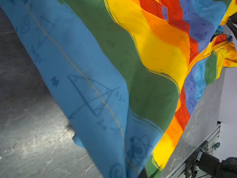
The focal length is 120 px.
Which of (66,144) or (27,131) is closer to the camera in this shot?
(27,131)

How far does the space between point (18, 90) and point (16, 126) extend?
0.032m

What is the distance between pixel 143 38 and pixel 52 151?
0.164m

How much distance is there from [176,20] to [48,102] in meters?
0.226

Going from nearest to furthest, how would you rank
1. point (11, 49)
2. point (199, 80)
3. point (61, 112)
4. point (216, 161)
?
1. point (11, 49)
2. point (61, 112)
3. point (199, 80)
4. point (216, 161)

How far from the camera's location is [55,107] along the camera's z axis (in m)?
0.137

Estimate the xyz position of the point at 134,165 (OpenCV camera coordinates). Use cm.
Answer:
(0.9, 4.0, 6.8)

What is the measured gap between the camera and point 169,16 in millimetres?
194

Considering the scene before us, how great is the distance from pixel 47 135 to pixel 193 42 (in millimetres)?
241

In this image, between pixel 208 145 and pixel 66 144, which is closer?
pixel 66 144

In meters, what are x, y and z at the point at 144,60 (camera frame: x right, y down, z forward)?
(0.029, -0.030, 0.131)

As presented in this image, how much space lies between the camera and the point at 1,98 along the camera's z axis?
110 millimetres

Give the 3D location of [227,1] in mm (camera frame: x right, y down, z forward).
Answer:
(223, -166, 230)

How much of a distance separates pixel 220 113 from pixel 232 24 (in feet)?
1.633

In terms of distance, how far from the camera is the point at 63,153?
0.492ft

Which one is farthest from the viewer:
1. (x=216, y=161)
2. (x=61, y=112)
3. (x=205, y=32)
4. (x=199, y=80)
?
(x=216, y=161)

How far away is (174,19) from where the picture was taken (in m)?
0.199

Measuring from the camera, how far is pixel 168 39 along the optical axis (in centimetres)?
15.5

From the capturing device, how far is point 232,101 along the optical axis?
1.900 ft

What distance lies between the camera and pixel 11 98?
114 mm

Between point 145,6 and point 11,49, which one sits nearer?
point 11,49

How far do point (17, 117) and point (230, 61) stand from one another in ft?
1.571

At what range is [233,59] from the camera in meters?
0.334
